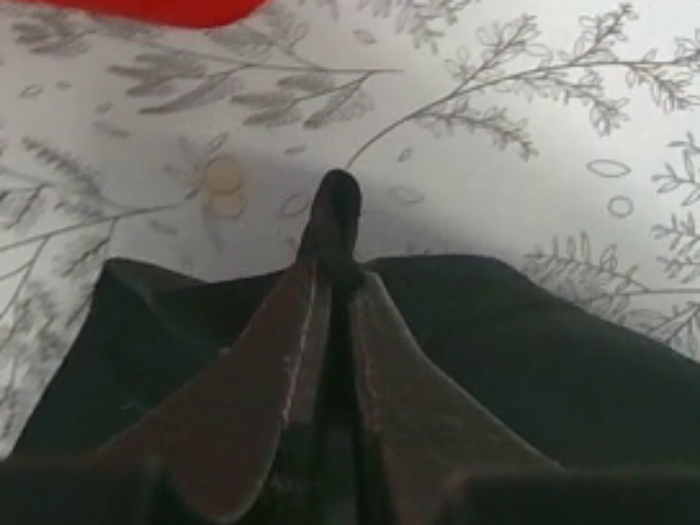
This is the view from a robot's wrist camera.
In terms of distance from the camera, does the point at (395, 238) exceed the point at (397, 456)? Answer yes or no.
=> yes
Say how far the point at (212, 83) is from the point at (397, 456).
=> approximately 20.4cm
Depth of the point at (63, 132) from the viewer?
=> approximately 27.6cm
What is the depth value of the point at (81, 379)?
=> approximately 27.3cm
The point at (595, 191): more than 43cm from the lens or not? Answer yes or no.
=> no
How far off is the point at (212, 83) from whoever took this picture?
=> approximately 27.2cm
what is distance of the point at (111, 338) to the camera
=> approximately 26.9cm
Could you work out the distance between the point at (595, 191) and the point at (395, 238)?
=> approximately 5.7cm
